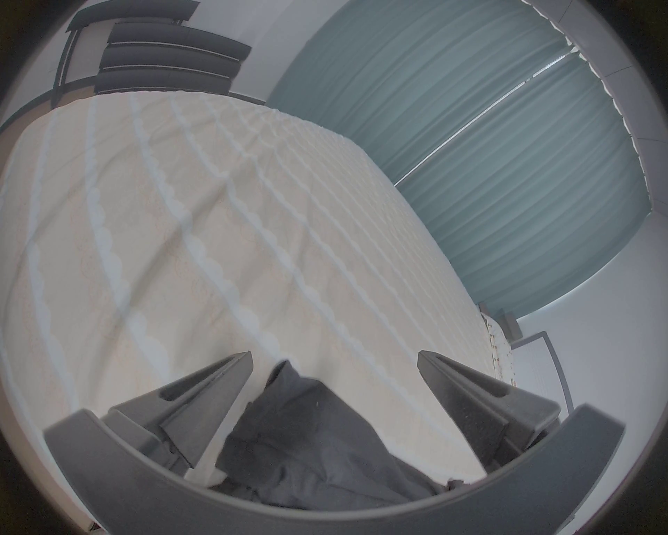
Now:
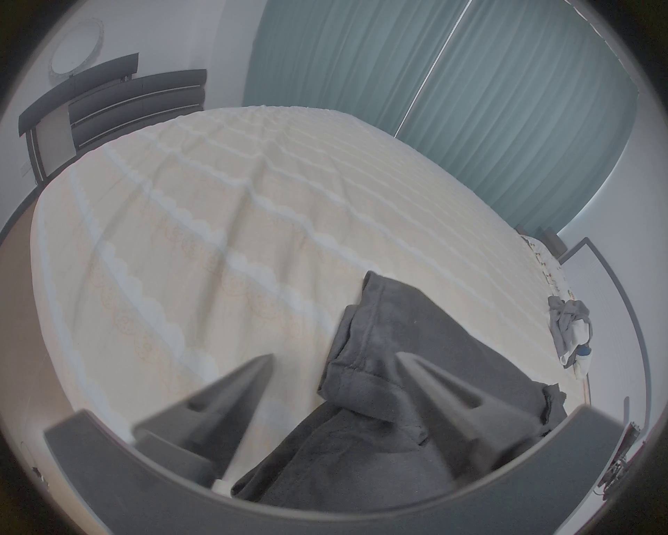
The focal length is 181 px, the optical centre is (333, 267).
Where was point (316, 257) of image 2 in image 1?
[227, 338]
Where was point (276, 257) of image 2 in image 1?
[181, 329]
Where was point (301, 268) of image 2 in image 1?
[204, 350]
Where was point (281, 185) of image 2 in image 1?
[229, 226]
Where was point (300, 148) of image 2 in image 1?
[282, 176]
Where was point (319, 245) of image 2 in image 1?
[237, 323]
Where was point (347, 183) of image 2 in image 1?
[311, 238]
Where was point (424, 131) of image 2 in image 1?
[425, 188]
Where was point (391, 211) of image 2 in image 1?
[347, 285]
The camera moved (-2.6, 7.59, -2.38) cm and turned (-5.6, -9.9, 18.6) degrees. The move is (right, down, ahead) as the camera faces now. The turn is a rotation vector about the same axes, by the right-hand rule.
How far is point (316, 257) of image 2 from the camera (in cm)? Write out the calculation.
Same point in image 1: (227, 338)
Lens distortion: too large to triangulate
Estimated depth ≈ 17.1 cm
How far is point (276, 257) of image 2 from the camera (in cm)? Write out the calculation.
Same point in image 1: (181, 329)
Lens distortion: too large to triangulate
Estimated depth ≈ 15.5 cm
